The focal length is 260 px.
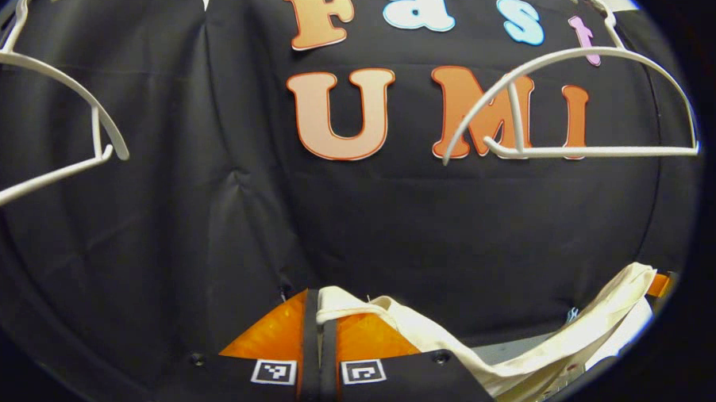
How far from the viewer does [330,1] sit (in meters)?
0.59

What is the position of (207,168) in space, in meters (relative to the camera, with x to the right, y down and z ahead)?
(-0.464, -0.107, 0.681)

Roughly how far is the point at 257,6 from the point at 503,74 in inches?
35.12

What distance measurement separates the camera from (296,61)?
0.67 metres

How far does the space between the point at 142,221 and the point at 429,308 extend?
1.05 meters

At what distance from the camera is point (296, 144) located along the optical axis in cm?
79.1

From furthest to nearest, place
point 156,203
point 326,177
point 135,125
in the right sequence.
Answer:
point 326,177
point 156,203
point 135,125

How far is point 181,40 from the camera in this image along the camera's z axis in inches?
19.32

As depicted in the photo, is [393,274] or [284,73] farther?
[393,274]

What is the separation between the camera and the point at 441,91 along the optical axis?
2.175 feet

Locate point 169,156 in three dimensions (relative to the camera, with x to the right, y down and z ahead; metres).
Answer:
(-0.494, -0.122, 0.525)

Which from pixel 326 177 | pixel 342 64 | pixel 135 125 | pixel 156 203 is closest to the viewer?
pixel 135 125

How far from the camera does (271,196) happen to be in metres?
0.88

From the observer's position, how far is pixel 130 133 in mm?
382

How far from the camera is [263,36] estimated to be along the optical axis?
0.65 m

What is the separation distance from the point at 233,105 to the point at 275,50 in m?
0.26

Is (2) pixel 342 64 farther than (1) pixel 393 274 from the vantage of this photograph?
No

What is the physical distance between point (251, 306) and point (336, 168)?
0.64 m

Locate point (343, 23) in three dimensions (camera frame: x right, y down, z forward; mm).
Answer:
(-22, -630, 615)

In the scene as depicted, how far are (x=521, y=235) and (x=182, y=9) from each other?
1506 millimetres

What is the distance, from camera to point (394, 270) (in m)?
0.90

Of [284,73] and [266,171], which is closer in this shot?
[284,73]

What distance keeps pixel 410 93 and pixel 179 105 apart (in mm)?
687
